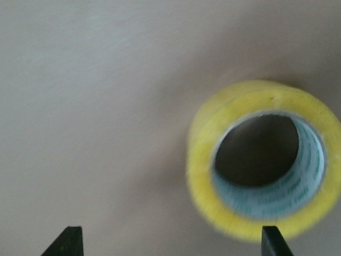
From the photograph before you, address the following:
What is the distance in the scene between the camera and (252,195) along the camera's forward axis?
0.236 meters

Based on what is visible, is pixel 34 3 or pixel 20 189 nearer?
pixel 34 3

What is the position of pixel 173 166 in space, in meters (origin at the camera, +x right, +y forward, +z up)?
(0.003, 0.248, -0.031)

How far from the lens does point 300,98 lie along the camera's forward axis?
0.173 metres

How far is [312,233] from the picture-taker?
10.22 inches

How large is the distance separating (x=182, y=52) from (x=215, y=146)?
82mm

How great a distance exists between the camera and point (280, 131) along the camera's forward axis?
0.237 metres

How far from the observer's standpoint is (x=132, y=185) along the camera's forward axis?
254 millimetres

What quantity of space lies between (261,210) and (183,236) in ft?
0.271

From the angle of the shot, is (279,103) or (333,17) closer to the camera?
(279,103)

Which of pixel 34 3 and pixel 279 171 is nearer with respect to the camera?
pixel 34 3

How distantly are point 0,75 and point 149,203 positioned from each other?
15.2cm

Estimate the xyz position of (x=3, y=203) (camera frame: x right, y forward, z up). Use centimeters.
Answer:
(-13.8, 26.2, -6.3)

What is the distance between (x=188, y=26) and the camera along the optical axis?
22.1 centimetres

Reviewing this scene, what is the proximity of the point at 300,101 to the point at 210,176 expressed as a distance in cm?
7.1

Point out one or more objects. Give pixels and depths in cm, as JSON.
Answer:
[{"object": "tape", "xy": [202, 161], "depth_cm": 18.7}]

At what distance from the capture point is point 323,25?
0.709 feet

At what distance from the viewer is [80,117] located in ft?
0.791
